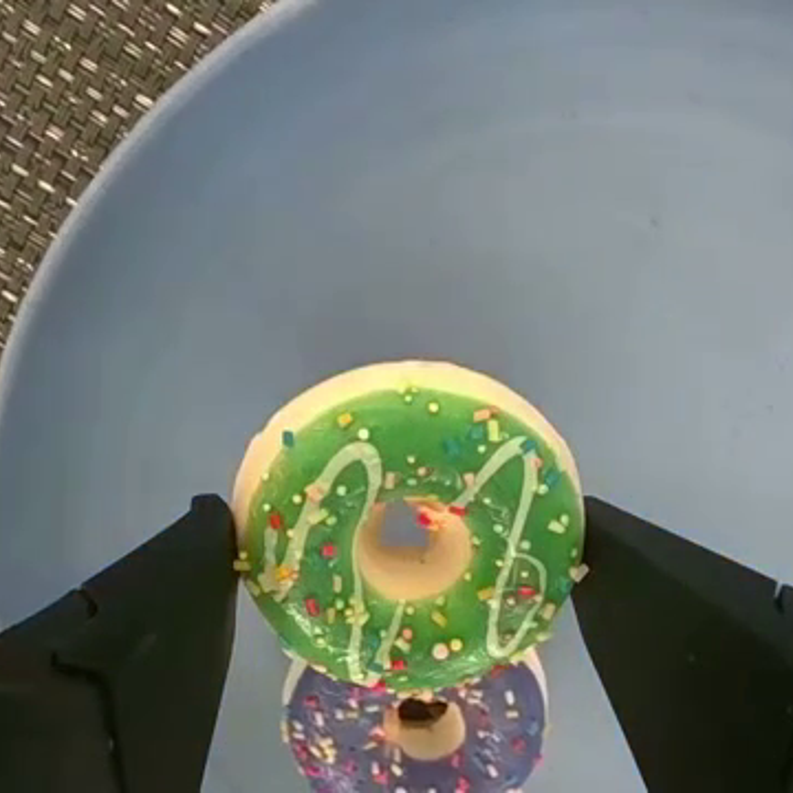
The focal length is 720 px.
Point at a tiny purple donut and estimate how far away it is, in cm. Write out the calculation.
Location: (373, 741)
Edge pixels: (282, 731), (544, 721)
Size in pixels = √((544 - 282)² + (731 - 721)²) = 262 px
Physical size ≈ 4.6 cm
Depth = focal length × physical size / size in pixels = 720 × 4.6 / 262 = 12.6 cm
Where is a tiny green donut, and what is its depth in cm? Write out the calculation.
Location: (408, 432)
Edge pixels: (239, 532), (583, 519)
Size in pixels = √((583 - 239)² + (532 - 519)²) = 344 px
Physical size ≈ 4.4 cm
Depth = focal length × physical size / size in pixels = 720 × 4.4 / 344 = 9.2 cm
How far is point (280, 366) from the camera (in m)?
0.126
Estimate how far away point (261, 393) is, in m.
0.127
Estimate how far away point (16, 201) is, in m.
0.121
